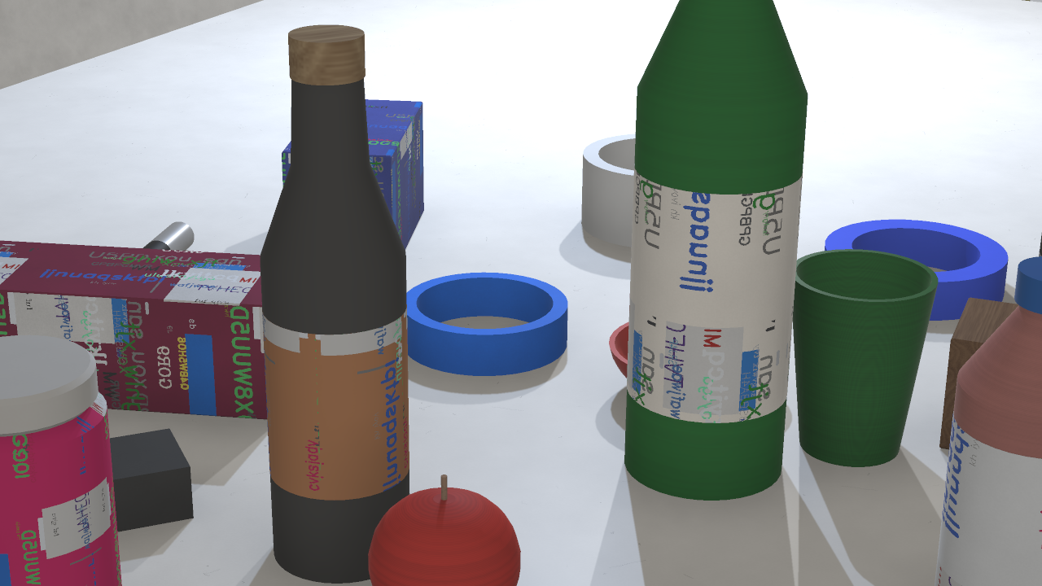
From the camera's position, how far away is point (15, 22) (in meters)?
3.793

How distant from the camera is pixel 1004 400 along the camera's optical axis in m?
0.679

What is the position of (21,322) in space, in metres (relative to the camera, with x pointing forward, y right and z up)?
(0.914, -0.252, -0.015)

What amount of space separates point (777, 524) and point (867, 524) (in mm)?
41

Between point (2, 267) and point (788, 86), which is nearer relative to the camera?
point (788, 86)

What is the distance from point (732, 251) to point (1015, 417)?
0.164m

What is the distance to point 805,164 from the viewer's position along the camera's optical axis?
132.1 cm

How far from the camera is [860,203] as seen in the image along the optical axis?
124.2 cm

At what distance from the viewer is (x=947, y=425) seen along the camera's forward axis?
0.887 m

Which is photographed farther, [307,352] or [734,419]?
[734,419]

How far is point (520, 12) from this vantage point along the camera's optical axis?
1.769 m

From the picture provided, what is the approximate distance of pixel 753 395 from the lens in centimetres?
82.6

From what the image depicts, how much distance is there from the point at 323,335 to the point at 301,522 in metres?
0.088

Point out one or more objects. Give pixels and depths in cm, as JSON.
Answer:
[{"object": "bottle", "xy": [333, 324], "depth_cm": 72.5}, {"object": "cup", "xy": [858, 351], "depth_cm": 84.4}]

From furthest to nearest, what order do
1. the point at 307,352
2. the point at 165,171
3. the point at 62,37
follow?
the point at 62,37, the point at 165,171, the point at 307,352

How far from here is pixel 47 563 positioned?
67.8 cm

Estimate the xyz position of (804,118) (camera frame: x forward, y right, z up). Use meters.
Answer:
(0.799, 0.125, 0.077)

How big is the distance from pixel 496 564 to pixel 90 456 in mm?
162
